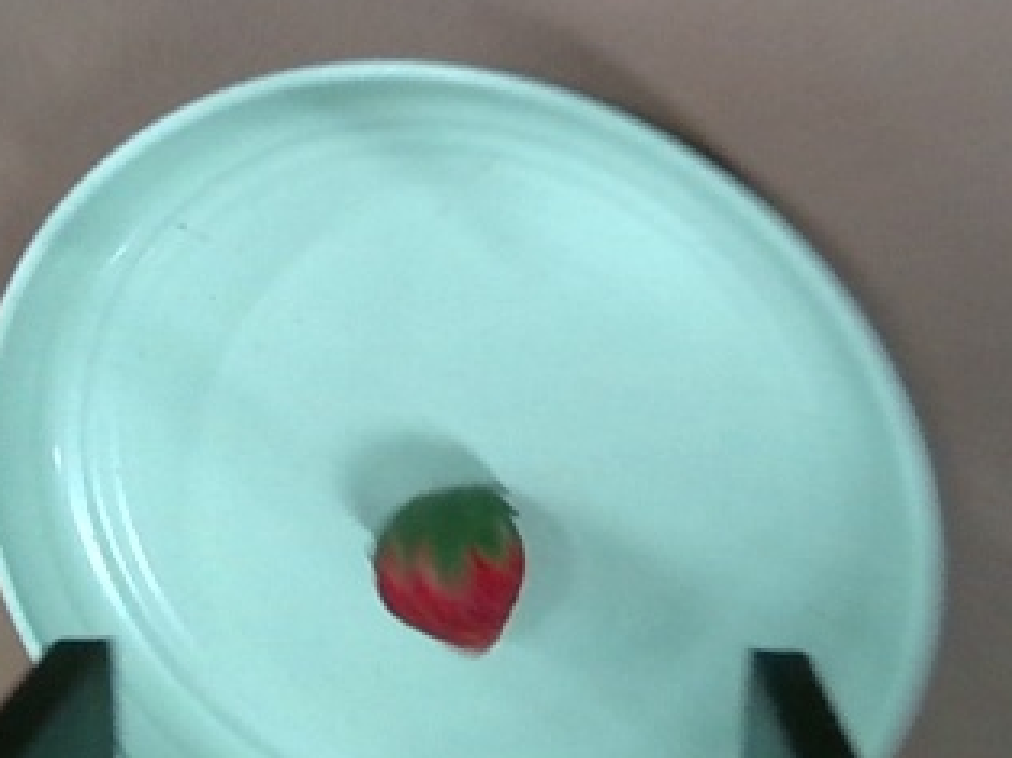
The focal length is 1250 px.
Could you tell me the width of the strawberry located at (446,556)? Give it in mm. 30 millimeters.
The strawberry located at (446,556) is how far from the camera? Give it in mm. 250 millimeters.
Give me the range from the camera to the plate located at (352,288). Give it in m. 0.254 meters.
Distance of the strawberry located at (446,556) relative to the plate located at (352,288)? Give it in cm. 5.7 centimeters.
